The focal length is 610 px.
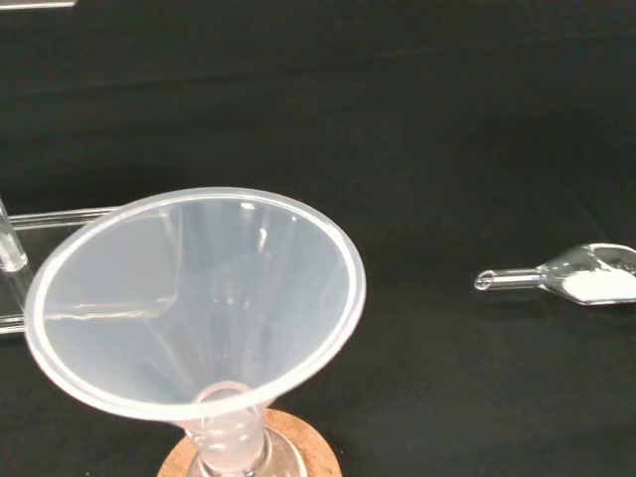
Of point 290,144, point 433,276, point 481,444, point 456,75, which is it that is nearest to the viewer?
point 481,444

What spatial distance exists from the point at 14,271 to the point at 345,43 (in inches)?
15.04

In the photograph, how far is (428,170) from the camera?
45.8 centimetres

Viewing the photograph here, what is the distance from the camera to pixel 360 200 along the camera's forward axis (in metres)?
0.432

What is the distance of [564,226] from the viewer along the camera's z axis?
411 millimetres

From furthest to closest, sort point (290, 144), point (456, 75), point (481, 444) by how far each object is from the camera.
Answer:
point (456, 75) → point (290, 144) → point (481, 444)

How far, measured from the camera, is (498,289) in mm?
369

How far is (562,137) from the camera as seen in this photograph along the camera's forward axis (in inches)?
19.24

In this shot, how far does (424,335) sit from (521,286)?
0.072m

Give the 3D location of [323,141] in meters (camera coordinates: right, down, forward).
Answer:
(0.002, -0.078, 0.485)

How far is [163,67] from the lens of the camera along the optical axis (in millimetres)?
573

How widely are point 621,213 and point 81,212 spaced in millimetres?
371

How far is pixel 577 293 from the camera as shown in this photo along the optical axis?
358 millimetres

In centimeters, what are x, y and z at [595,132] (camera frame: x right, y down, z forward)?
(22.1, -8.6, 49.4)

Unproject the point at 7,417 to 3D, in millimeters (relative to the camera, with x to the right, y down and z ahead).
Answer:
(-156, 89, 306)

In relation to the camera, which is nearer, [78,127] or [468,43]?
[78,127]

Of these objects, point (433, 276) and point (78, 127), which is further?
point (78, 127)

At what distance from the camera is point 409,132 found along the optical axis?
0.495 meters

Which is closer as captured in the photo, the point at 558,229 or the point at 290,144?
the point at 558,229

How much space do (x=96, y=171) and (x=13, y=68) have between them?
0.200 metres

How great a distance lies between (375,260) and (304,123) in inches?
6.61

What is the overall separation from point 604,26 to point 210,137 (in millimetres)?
434

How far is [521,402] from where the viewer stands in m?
0.313
